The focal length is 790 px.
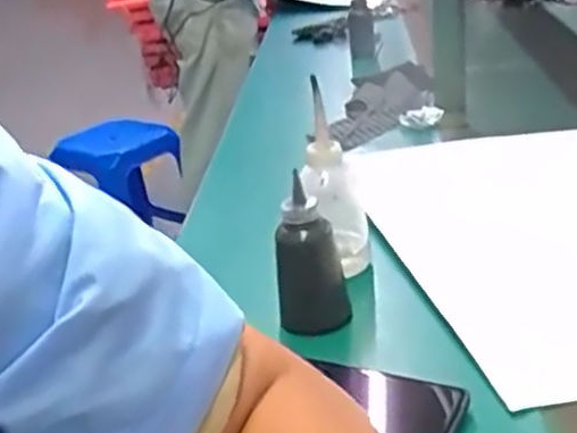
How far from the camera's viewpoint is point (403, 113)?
1.06m

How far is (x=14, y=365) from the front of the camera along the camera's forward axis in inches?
11.05

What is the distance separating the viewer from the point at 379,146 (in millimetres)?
1089

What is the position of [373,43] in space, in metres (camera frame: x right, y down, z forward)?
(0.164, -0.334, 1.528)

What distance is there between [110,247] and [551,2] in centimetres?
175.3

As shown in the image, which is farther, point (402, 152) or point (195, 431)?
point (402, 152)

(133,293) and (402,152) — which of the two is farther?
(402,152)

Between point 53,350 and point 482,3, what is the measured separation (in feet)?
5.65

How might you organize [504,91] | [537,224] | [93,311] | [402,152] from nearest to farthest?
[93,311] → [537,224] → [402,152] → [504,91]

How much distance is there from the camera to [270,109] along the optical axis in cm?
168.5

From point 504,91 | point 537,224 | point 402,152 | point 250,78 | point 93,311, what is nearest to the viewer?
point 93,311

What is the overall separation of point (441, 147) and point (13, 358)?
0.80 meters

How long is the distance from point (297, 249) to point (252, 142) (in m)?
1.10

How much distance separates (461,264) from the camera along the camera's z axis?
1.01 meters

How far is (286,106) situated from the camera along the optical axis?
1647 mm

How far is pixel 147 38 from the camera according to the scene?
2.39 metres

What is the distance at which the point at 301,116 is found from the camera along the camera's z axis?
1622 mm

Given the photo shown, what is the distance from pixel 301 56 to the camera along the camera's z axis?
161.6 centimetres

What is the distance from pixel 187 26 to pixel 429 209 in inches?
35.63

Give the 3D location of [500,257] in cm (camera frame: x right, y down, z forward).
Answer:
(26.1, 5.0, 97.3)

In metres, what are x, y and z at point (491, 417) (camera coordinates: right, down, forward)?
(0.136, 0.134, 0.528)

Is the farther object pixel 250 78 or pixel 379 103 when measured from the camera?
pixel 250 78

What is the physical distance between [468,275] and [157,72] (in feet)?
5.23
